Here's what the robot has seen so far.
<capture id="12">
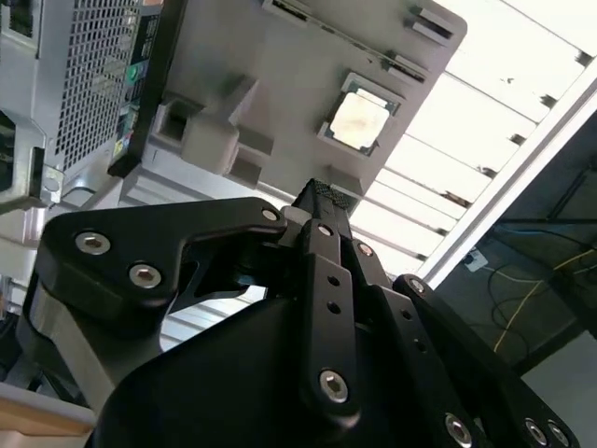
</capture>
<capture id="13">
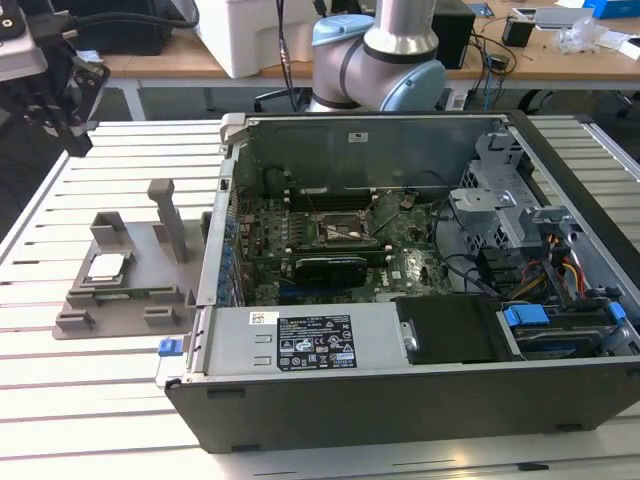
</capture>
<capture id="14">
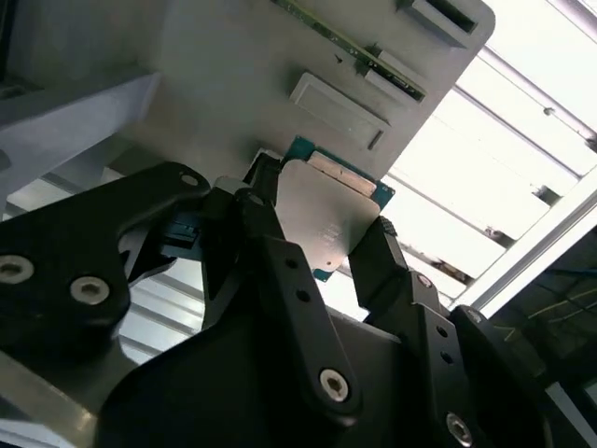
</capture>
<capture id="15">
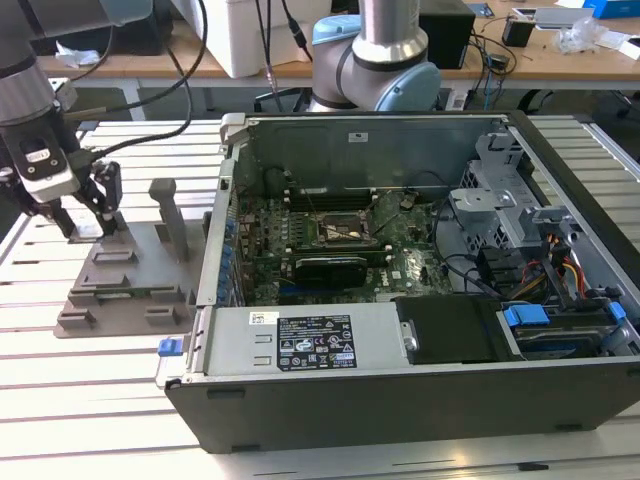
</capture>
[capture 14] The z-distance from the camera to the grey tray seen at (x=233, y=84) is eight inches.
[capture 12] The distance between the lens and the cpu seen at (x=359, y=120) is thirteen inches.
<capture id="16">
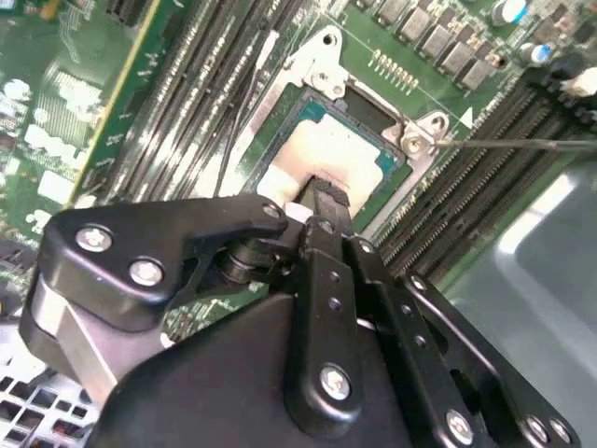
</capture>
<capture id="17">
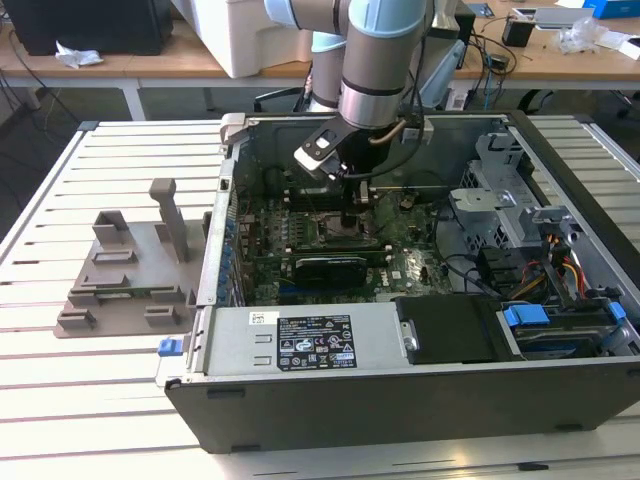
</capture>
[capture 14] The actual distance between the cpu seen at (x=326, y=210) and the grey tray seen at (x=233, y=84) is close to four inches.
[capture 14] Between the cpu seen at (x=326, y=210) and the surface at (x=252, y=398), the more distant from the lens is the cpu seen at (x=326, y=210).
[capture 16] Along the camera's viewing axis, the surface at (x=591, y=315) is five inches out.
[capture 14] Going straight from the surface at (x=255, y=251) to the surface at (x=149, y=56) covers six inches.
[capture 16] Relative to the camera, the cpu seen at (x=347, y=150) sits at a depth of six inches.
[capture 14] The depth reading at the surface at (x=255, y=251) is four inches.
